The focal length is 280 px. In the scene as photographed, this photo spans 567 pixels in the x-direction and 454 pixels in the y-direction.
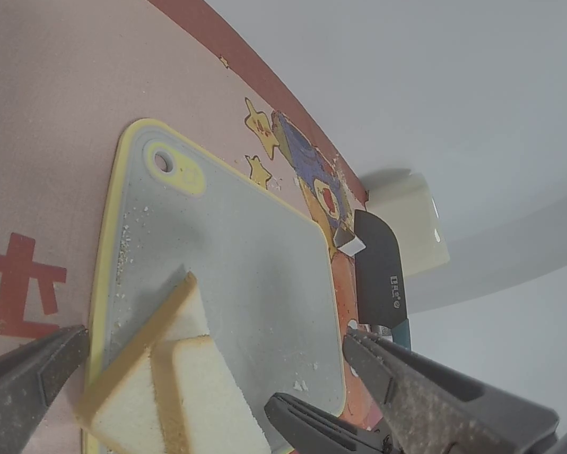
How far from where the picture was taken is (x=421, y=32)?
355 millimetres

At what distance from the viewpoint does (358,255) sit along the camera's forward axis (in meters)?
0.394

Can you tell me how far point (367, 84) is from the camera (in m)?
0.436

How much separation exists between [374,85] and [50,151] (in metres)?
0.482

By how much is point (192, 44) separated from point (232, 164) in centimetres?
11.9

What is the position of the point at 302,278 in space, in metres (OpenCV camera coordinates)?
(0.016, 0.044, 0.244)

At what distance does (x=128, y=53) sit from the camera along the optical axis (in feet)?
0.439

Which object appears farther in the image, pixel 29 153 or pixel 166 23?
pixel 166 23

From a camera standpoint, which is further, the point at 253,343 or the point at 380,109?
the point at 380,109

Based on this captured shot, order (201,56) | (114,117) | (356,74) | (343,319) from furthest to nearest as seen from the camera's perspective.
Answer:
(356,74)
(343,319)
(201,56)
(114,117)

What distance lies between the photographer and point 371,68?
1.335 feet

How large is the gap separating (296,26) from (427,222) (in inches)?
20.38

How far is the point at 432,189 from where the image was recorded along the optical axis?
839mm

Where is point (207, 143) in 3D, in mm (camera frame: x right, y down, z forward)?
(-51, -57, 181)

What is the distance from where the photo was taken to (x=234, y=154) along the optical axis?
0.683 feet

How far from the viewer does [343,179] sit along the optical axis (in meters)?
0.534

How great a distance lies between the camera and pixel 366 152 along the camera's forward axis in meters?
0.610

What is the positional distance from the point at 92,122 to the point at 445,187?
0.951 meters

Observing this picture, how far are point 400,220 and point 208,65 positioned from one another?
1.886 feet

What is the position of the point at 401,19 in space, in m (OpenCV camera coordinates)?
(0.187, -0.280, 0.333)

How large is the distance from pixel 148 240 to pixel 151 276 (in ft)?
0.053

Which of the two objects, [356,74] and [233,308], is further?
[356,74]

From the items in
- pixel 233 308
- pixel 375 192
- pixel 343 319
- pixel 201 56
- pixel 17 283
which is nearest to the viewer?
pixel 17 283
